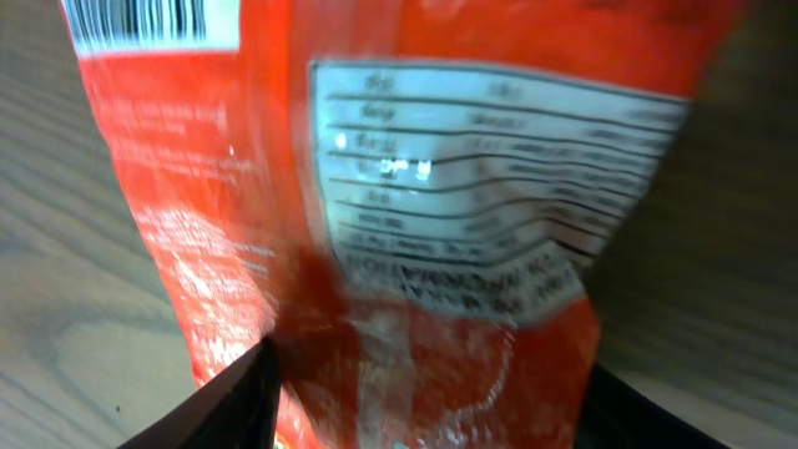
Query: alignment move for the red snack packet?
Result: 0.1 cm to the left and 5.3 cm up to line up with the red snack packet.
